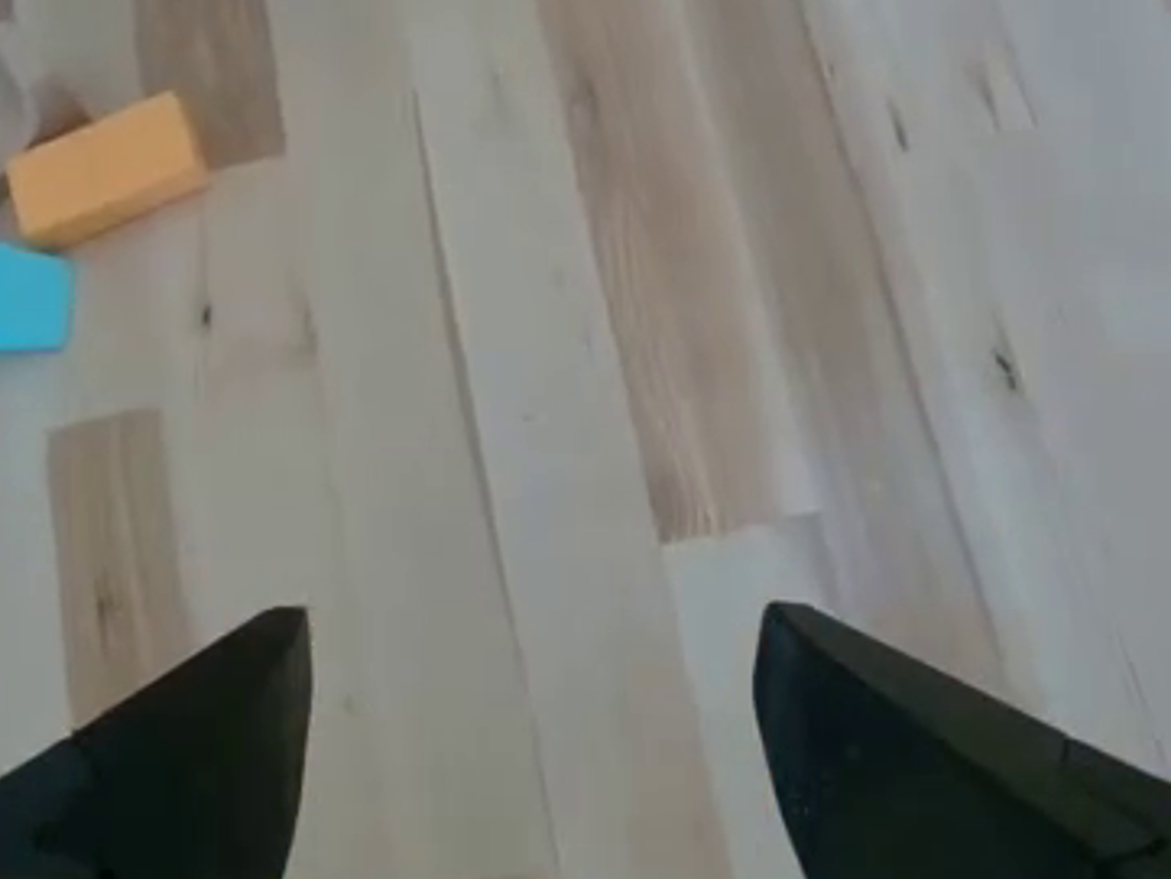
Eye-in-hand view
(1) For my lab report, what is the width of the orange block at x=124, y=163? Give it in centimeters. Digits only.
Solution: 3.4
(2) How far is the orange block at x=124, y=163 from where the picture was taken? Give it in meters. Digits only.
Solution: 0.329
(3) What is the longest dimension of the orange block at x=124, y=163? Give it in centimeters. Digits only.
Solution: 6.2
